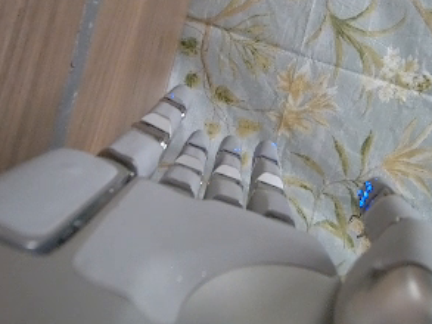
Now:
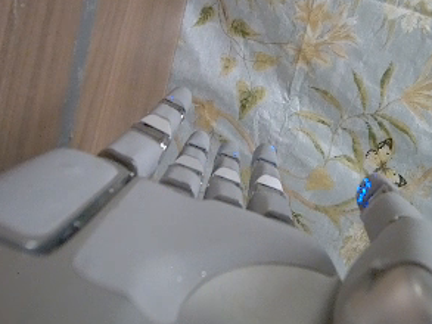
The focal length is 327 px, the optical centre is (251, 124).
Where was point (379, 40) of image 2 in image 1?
[358, 109]
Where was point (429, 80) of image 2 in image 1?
[408, 148]
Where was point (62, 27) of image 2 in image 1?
[34, 136]
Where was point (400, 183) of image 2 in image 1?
hidden
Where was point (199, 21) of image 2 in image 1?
[184, 88]
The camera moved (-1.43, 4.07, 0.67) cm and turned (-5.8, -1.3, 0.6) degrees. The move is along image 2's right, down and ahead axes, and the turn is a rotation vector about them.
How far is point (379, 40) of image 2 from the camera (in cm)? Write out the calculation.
In image 1: (358, 109)
Lens distortion: small, but non-square pixels can throw off triangulation
Depth by eye ≈ 46.5 cm
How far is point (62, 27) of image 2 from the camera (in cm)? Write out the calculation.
In image 1: (34, 136)
Lens distortion: small, but non-square pixels can throw off triangulation
Depth by eye ≈ 19.2 cm
